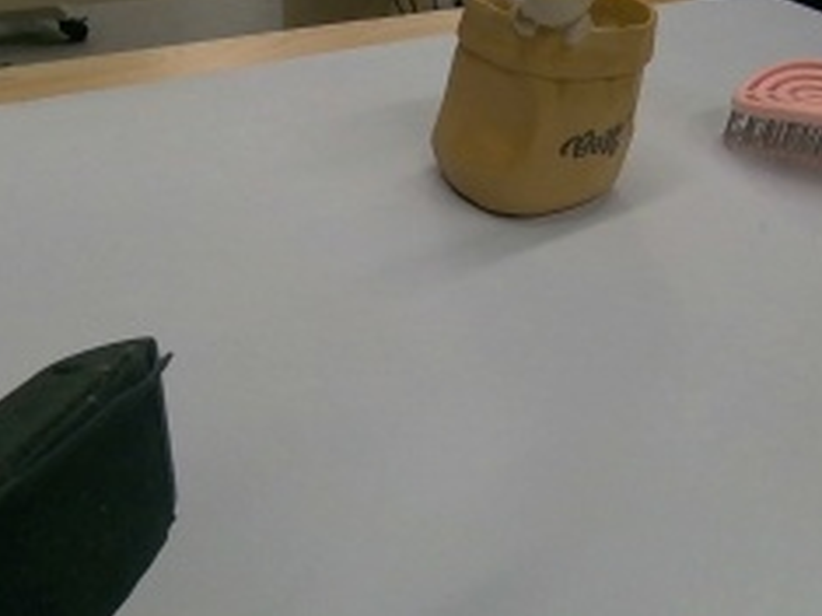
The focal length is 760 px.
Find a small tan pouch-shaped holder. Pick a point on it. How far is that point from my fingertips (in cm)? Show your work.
Where the fingertips would meet: at (520, 369), depth ≈ 11.4 cm
Small tan pouch-shaped holder: at (533, 127), depth ≈ 28.8 cm
Ahead = object depth − fingertip depth = 28.8 − 11.4 = 17.4 cm
Right of the fingertips ≈ 2.0 cm
Down from the fingertips ≈ -8.0 cm
Total distance = √(ahead² + right² + down²) = √(17.4² + 2.0² + (-8.0)²) = 19.3 cm
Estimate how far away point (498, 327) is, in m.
0.259
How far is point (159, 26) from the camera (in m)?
2.096
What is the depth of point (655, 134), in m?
0.399
